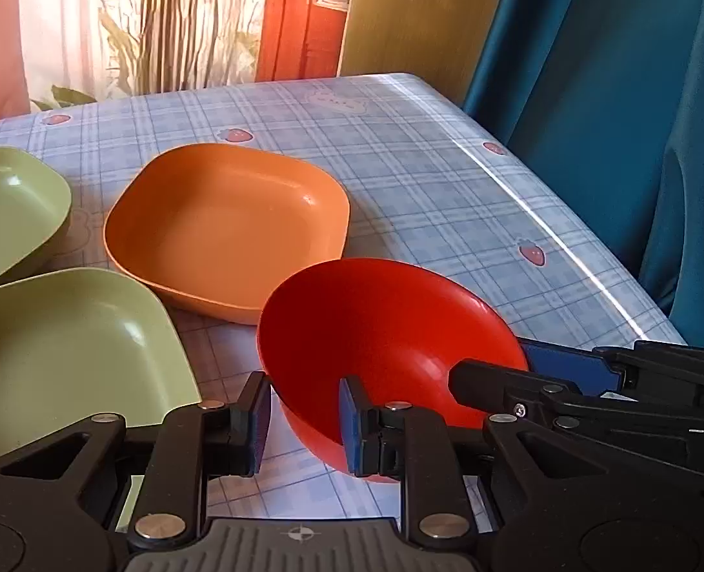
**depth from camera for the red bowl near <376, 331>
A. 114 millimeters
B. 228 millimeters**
B. 228 millimeters

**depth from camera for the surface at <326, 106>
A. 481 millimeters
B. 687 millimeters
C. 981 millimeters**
A. 481 millimeters

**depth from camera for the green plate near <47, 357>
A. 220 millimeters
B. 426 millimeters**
A. 220 millimeters

